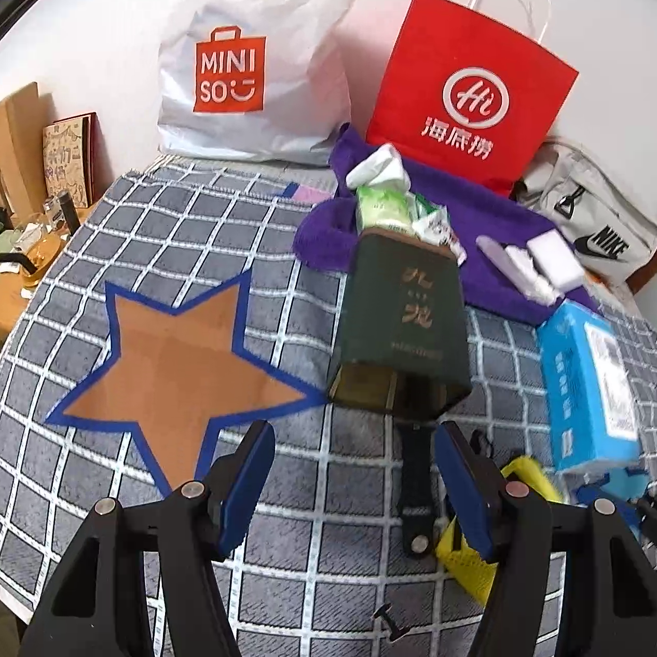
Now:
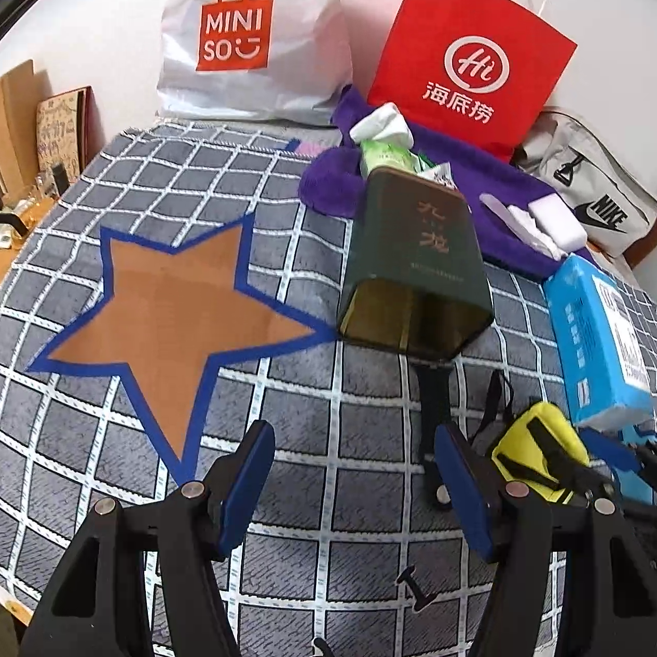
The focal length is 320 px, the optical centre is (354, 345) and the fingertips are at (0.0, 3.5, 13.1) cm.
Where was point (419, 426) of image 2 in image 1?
[399, 482]
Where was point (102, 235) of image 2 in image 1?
[107, 290]
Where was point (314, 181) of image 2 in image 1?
[307, 241]
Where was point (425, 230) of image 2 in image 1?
[409, 303]
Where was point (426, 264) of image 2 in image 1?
[407, 343]
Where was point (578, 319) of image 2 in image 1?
[568, 369]
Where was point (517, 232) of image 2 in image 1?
[512, 278]
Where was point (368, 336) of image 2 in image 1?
[356, 398]
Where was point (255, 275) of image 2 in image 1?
[251, 339]
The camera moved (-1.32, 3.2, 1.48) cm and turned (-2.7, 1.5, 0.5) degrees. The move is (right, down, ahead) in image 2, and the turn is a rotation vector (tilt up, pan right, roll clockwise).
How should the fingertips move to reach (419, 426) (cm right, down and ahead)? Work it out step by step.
Match in image 1: (399, 482)
Lens distortion: too large to triangulate
Depth ≈ 18.1 cm
Right of the camera ≈ 3.8 cm
Down from the camera ≈ 4.7 cm
Offset = (right, down, depth) - fingertips = (3.8, 4.7, 18.1) - (0.0, 3.5, 13.1) = (3.8, 1.2, 5.0) cm
Between the fingers? no
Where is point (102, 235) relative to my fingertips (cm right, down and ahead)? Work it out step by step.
Match in image 1: (107, 290)
Lens distortion: too large to triangulate
Depth ≈ 17.6 cm
Right of the camera ≈ -19.2 cm
Down from the camera ≈ -8.4 cm
Offset = (right, down, depth) - fingertips = (-19.2, -8.4, 17.6) - (0.0, 3.5, 13.1) = (-19.2, -11.9, 4.5) cm
Between the fingers? no
